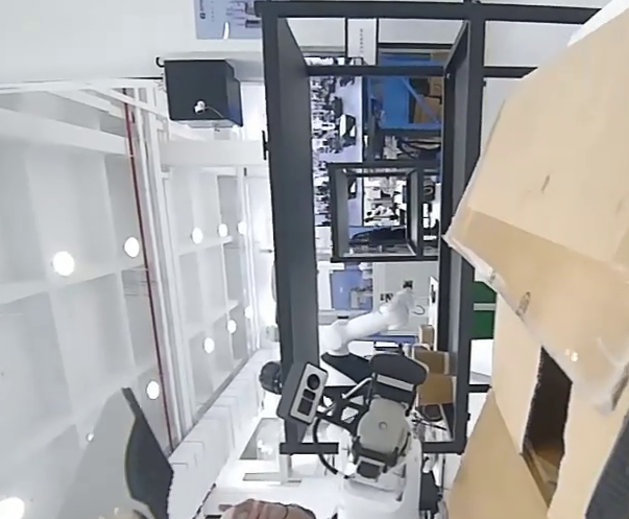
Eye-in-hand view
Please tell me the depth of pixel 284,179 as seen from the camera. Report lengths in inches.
37.4 in
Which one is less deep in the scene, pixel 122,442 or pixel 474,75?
pixel 122,442
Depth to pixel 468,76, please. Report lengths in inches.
33.4 in
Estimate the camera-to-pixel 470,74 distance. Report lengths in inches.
33.2 in
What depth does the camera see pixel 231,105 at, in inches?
169.5 in
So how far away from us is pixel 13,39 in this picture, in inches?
163.9 in
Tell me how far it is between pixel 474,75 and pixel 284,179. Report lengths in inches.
14.6 in
